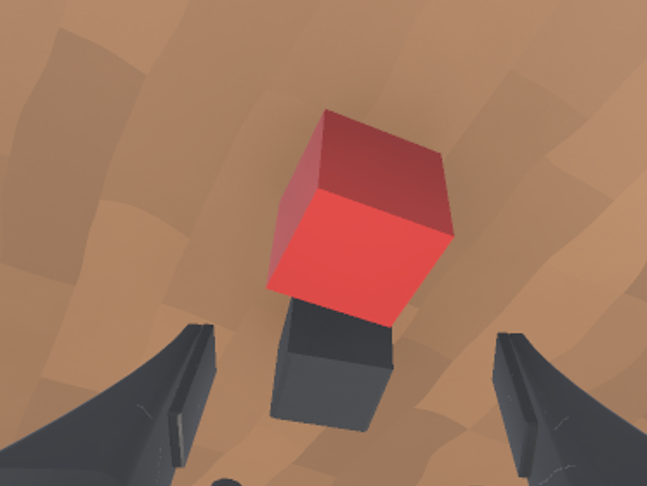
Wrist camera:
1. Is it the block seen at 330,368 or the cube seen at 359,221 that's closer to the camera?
cube
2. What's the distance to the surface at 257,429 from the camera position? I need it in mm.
210
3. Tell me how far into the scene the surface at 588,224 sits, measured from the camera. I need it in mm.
153
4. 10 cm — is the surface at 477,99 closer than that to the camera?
nope
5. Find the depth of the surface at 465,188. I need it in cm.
14.8
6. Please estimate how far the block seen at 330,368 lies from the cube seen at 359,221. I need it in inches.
1.7
